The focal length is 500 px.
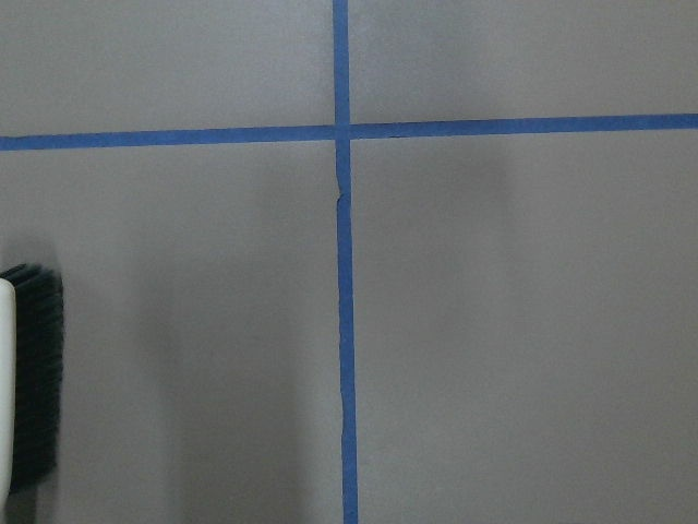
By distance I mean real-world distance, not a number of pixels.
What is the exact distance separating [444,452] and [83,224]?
29.1cm

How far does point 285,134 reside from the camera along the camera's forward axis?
0.34m

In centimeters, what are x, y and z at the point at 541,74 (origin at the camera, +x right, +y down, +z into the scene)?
(12.7, -12.3, 33.5)

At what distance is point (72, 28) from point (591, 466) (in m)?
0.46

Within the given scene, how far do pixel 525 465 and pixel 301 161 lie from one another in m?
0.25

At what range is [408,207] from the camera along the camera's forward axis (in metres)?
0.34

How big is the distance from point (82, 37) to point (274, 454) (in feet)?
1.03

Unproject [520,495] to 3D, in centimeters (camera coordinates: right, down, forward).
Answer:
(11.4, 15.7, 33.8)

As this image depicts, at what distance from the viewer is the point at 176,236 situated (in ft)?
1.13

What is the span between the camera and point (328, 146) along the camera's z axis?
1.117ft

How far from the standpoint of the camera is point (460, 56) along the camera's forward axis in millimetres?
336

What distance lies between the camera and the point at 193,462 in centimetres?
34.6

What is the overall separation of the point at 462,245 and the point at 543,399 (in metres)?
0.12

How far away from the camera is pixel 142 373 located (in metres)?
0.35

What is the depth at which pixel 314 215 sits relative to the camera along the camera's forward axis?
341 millimetres

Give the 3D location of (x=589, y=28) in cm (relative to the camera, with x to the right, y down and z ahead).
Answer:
(15.8, -15.3, 33.3)

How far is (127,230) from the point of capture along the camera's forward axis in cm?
34.6
